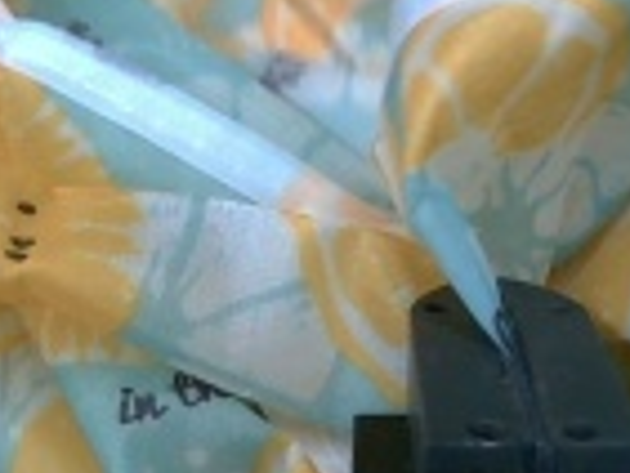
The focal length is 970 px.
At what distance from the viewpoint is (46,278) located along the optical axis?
0.126 m

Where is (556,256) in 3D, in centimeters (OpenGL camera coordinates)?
(2.9, -0.2, -11.2)

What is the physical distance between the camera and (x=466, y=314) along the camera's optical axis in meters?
0.102

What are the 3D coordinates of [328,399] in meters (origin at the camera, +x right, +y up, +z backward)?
(0.002, -0.018, -0.106)

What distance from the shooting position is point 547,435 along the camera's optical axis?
0.253 ft

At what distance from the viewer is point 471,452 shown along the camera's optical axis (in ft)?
0.253

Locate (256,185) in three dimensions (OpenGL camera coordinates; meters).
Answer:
(-0.006, 0.006, -0.112)

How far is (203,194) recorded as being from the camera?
112mm

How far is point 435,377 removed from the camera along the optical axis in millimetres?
87

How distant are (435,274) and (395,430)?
2.5 cm

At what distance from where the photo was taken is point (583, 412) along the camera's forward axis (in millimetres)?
79

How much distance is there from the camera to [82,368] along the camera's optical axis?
0.361 feet

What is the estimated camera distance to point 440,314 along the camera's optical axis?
10.3 cm

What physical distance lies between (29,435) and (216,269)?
0.028 meters
